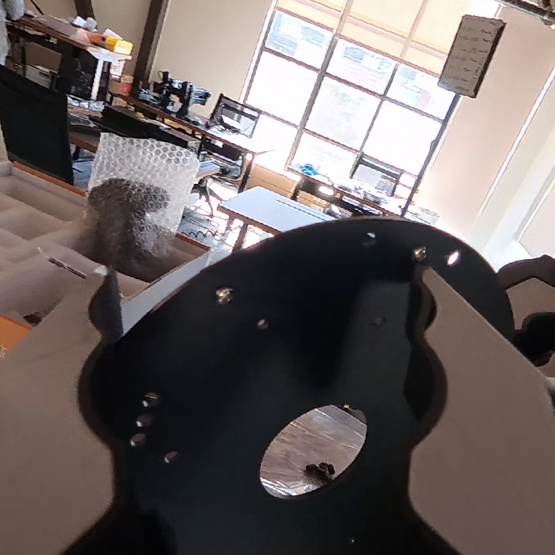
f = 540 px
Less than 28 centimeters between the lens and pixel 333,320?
Yes.
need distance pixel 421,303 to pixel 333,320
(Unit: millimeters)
30 millimeters.
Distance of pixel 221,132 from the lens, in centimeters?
445.9 centimeters.
